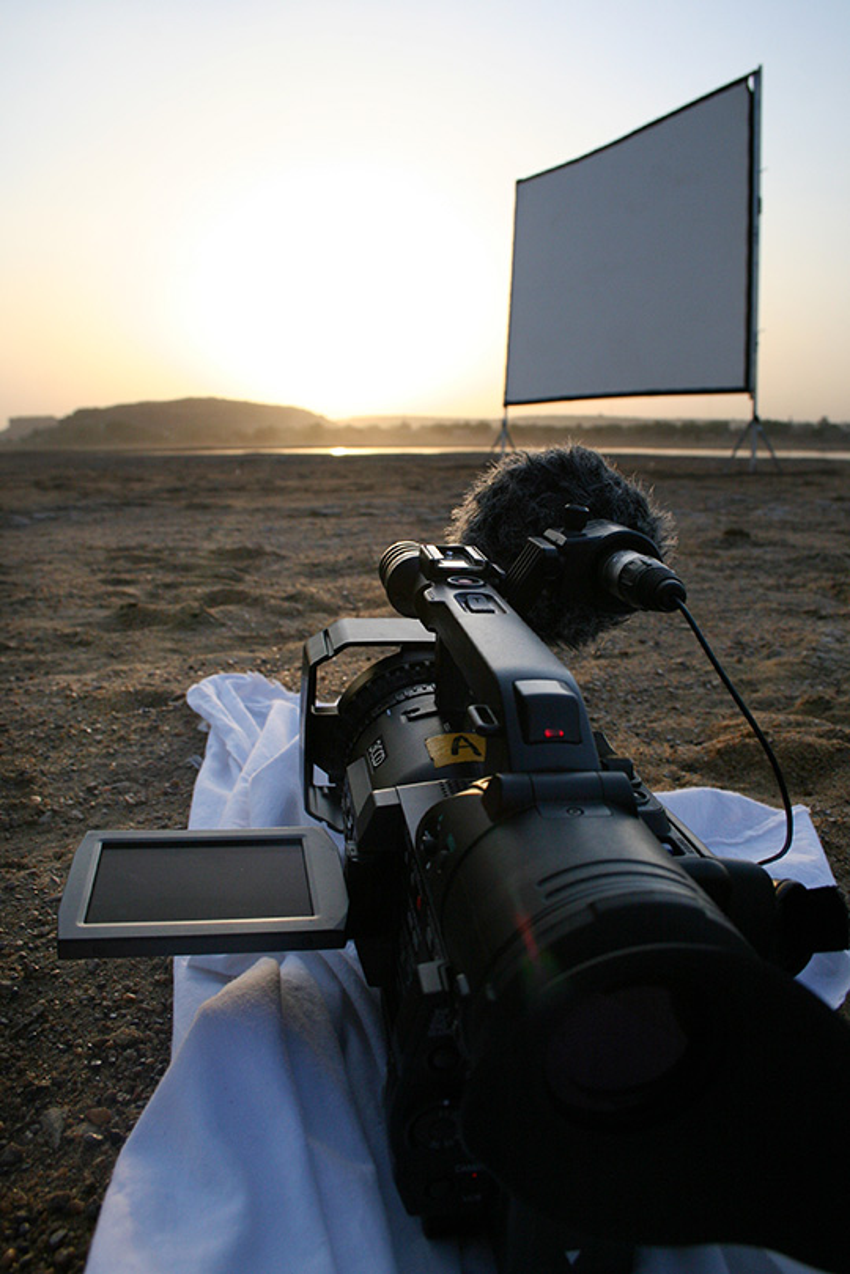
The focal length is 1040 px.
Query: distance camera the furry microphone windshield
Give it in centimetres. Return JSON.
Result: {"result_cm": 51.6}
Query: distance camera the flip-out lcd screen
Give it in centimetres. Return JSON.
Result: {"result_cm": 43.4}
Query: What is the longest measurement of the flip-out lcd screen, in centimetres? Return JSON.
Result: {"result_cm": 11.8}
